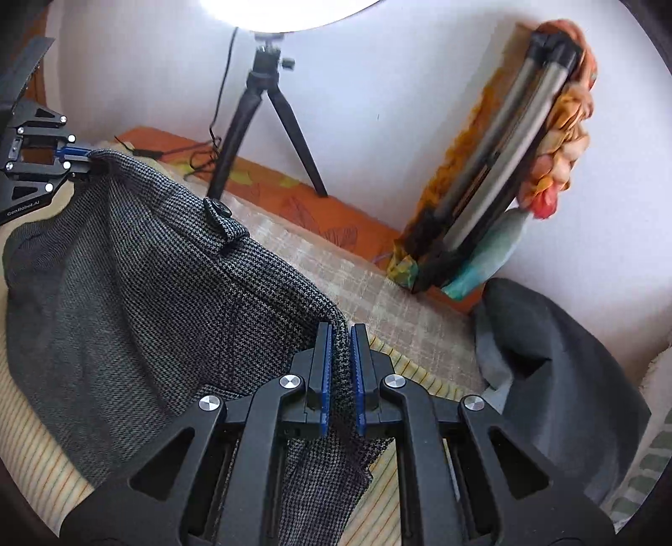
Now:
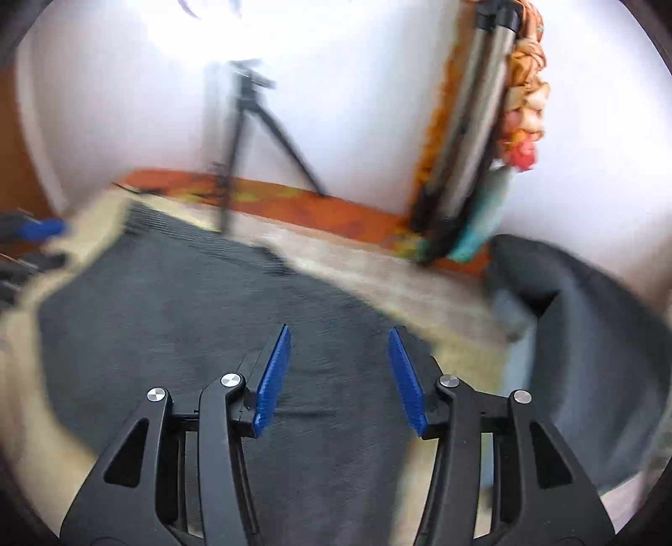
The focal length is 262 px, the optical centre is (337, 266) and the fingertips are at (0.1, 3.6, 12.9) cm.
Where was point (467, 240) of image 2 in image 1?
[466, 276]
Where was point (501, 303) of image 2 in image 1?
[484, 347]
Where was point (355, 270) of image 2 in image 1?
[340, 282]
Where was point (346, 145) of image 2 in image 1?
[357, 147]
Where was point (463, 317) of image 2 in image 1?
[442, 353]
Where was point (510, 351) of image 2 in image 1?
[486, 395]
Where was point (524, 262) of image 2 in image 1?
[517, 311]
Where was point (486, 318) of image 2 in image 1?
[466, 359]
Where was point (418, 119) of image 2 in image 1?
[440, 137]
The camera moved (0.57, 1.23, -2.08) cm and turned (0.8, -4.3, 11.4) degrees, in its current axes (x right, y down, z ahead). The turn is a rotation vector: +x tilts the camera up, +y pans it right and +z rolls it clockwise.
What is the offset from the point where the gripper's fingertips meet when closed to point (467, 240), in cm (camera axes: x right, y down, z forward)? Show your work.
Same point in image 1: (466, 276)
Lens distortion: too large to triangulate
Depth ≈ 22.2 cm
Right of the camera ≈ 12.2 cm
Down from the camera ≈ -2.4 cm
From the fingertips = (right, down, depth) - fingertips = (12.2, -2.4, 22.2) - (0.1, 3.6, 12.9) = (12.1, -6.0, 9.3) cm
Would the fingertips close on that exact spot? no
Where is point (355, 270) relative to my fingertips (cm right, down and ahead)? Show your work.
Same point in image 1: (340, 282)
Lens distortion: small
Corrected for the turn = (340, 282) rotated by (-0.8, 4.3, -11.4) degrees = (363, 283)
Shift in y = 283 - 270 = 13 px
Pixels from centre = 283 - 266 = 17 px
Depth = (focal length × move down - pixels from centre × move ahead) / shift = (262 × 1.23 - 17 × (-2.08)) / 13 = (322.26 - (-35.36)) / 13 = 357.62 / 13 = 27.5 cm
Right of the camera = (x - centre x) × depth / focal length = (355 - 337) × 27.5 / 262 = 1.9 cm
Down from the camera = (y - centre y) × depth / focal length = (270 - 266) × 27.5 / 262 = 0.4 cm
From the fingertips = (right, down, depth) - fingertips = (1.9, 0.4, 27.5) - (0.1, 3.6, 12.9) = (1.8, -3.2, 14.6) cm
Would the fingertips close on that exact spot? no
